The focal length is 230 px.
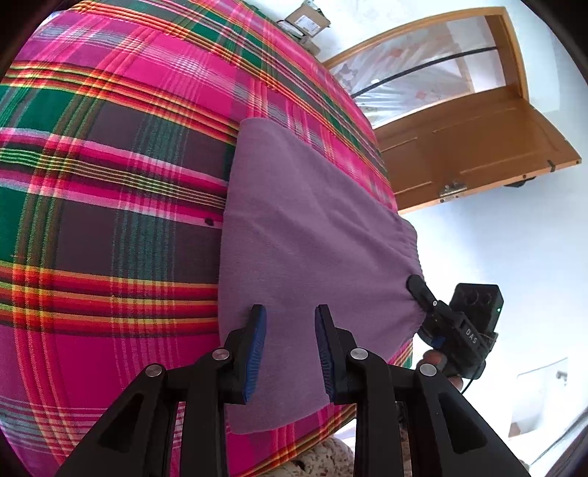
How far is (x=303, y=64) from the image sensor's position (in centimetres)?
34.5

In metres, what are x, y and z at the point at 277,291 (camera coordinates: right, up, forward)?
(-0.010, -0.024, 0.136)

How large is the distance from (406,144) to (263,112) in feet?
5.295

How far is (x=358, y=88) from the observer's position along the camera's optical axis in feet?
4.650

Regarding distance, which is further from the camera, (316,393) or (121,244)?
(316,393)

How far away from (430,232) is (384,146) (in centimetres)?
77.4

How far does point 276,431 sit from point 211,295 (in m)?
0.118

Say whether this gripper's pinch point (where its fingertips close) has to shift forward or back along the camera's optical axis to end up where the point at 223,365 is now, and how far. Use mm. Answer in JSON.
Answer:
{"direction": "back", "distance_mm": 60}

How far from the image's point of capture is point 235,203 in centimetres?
13.5

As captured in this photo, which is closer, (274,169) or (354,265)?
(274,169)

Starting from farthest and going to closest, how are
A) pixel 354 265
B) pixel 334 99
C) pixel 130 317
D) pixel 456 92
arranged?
pixel 456 92
pixel 334 99
pixel 354 265
pixel 130 317

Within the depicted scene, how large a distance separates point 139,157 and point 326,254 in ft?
0.476

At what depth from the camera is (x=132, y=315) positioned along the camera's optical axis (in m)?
0.090

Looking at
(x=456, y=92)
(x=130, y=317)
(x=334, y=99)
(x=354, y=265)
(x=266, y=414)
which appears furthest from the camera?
(x=456, y=92)

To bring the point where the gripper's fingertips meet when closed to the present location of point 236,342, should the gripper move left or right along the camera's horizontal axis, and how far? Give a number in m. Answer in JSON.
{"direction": "left", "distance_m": 0.023}

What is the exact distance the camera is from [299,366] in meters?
0.140

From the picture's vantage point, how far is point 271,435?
12.9cm

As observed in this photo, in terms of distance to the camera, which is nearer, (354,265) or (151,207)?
(151,207)

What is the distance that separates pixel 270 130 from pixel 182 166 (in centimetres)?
7.3

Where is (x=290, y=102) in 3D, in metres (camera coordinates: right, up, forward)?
(-0.003, 0.201, 0.256)

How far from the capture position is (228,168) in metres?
0.159

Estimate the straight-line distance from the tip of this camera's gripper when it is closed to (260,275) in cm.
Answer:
2.8

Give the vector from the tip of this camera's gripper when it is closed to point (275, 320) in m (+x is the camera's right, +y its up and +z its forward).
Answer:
(-0.010, -0.007, 0.003)

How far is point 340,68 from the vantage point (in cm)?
126.2

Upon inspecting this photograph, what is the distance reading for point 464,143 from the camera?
1.028 m

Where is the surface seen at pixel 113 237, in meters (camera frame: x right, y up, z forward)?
(-0.093, 0.007, 0.090)

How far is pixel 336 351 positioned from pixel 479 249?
1482 mm
